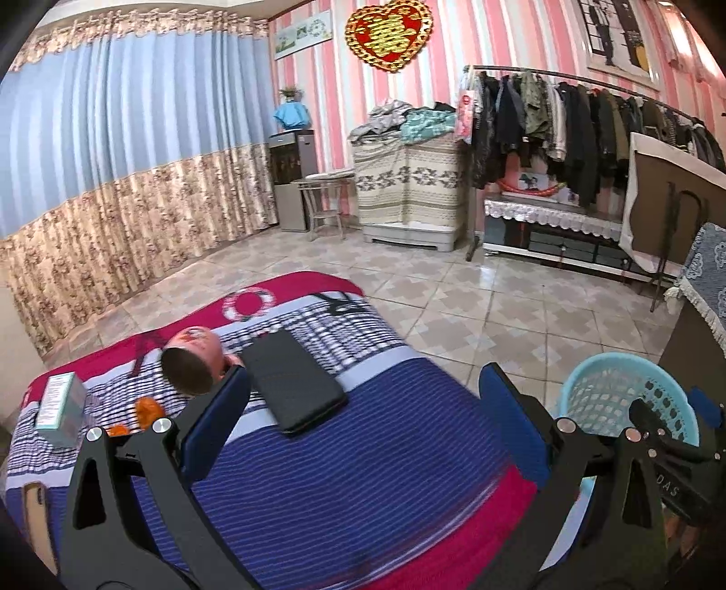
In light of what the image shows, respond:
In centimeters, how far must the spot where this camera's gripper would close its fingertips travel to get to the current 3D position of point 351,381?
17.5

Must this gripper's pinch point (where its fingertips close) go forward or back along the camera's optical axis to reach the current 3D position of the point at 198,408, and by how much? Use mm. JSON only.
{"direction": "back", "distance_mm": 58}

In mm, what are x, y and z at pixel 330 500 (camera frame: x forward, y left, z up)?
(178, 27, -170)

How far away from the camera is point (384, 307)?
1365mm

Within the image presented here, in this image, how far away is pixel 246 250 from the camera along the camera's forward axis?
2.360 metres

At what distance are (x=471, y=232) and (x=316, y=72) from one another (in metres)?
2.116

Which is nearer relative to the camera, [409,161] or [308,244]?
[409,161]

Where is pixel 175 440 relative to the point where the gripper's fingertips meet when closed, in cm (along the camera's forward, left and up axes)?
(-7.3, 5.3, -0.8)

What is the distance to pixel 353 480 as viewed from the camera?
194mm

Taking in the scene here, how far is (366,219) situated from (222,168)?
4.815ft

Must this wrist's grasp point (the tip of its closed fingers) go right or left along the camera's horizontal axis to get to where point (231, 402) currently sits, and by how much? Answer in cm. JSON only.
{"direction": "left", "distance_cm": 4.7}

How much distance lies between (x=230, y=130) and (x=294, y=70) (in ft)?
3.096

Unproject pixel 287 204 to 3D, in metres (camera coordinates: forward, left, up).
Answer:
(2.641, 0.749, 0.839)

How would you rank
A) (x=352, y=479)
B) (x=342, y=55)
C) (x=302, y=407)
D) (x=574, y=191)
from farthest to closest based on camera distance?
(x=342, y=55)
(x=574, y=191)
(x=302, y=407)
(x=352, y=479)

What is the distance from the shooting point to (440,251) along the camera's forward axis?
6.370 feet

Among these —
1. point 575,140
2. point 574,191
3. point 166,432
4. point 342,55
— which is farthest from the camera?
point 342,55

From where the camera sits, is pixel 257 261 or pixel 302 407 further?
pixel 257 261

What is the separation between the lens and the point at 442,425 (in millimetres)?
238

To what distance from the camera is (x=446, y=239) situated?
6.179ft

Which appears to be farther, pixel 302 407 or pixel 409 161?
pixel 409 161

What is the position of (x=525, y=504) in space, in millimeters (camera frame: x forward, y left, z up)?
(146, -131, -174)

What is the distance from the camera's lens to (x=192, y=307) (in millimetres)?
1520

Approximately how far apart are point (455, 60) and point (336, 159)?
1467 millimetres

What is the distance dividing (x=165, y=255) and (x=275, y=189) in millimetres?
1275

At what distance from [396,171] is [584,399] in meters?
1.790

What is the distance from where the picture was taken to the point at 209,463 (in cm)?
6.5
